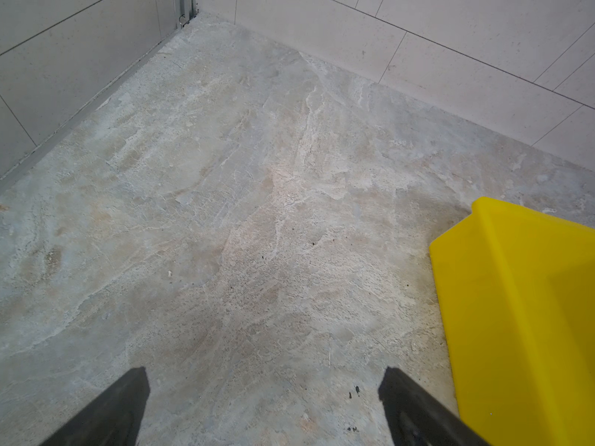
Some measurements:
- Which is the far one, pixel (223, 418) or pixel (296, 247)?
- pixel (296, 247)
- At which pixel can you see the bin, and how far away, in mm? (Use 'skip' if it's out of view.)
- (538, 301), 309mm
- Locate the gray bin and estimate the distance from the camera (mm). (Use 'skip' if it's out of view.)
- skip
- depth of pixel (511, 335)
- approx. 201mm
